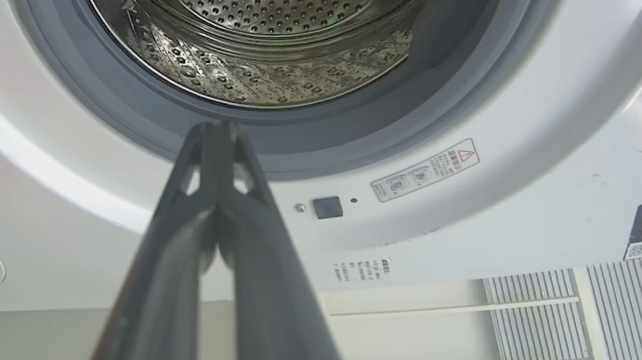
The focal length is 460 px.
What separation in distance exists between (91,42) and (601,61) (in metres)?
0.357

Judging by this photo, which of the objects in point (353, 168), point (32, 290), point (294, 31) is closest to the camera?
point (353, 168)

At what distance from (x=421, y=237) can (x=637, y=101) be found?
0.569 ft

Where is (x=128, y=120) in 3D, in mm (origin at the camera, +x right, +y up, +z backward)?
(-150, 45, -337)

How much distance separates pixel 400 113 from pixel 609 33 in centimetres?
13.2

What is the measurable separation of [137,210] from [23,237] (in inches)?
4.97

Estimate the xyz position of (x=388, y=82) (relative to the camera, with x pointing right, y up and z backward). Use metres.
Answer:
(0.054, 0.080, -0.383)

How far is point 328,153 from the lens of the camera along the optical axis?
0.365 meters

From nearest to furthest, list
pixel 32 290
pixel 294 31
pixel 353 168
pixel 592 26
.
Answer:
pixel 592 26 → pixel 353 168 → pixel 32 290 → pixel 294 31

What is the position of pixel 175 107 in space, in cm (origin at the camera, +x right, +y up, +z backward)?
(-12.7, 6.2, -38.4)

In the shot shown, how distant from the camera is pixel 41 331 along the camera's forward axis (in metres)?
0.664

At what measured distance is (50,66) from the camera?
30.1cm

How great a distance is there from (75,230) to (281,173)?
0.663ft

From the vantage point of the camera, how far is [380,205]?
0.407 metres

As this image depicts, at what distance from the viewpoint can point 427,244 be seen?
41.1cm

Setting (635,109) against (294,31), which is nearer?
(635,109)

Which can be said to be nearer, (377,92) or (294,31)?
(377,92)

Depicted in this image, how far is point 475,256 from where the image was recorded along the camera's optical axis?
1.384 feet

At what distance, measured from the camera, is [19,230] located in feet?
1.319

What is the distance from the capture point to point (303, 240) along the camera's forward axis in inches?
16.74

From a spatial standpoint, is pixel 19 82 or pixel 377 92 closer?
pixel 19 82

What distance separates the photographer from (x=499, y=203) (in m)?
0.380

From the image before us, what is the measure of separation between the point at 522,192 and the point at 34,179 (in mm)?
385
